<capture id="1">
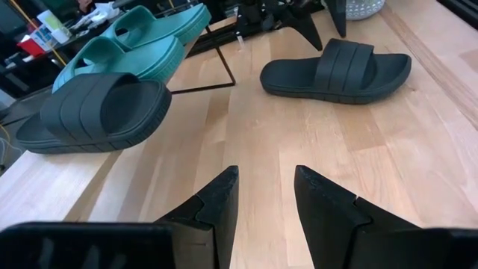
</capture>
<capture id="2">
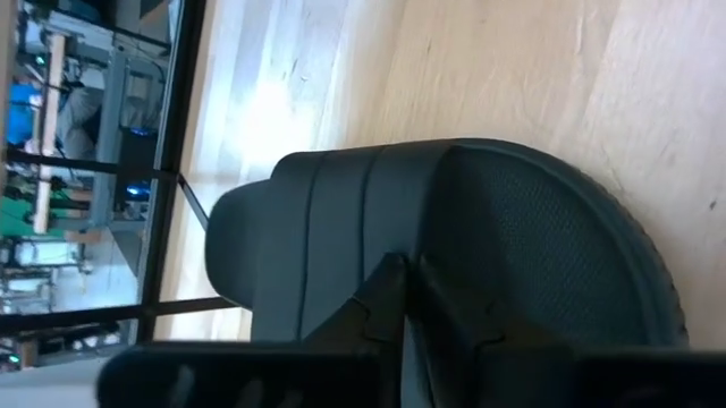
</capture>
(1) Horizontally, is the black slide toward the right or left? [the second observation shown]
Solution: right
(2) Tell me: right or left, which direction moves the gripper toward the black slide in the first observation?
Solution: left
